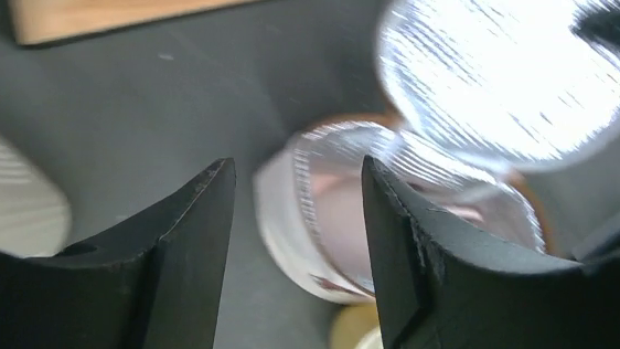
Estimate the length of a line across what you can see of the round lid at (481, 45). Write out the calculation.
Physical size ≈ 14.0 cm
Endpoints: (377, 44), (606, 47)
Size in pixels = √((606 - 377)² + (47 - 44)²) = 229 px
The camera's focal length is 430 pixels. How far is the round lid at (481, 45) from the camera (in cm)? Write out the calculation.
Distance = focal length · physical size / size in pixels = 430 · 14.0 / 229 = 26.3 cm
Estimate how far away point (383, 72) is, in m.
0.296
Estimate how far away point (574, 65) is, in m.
0.272
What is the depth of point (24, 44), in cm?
40.0
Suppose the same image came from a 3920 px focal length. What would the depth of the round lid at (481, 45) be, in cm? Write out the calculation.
Distance = focal length · physical size / size in pixels = 3920 · 14.0 / 229 = 239.7 cm
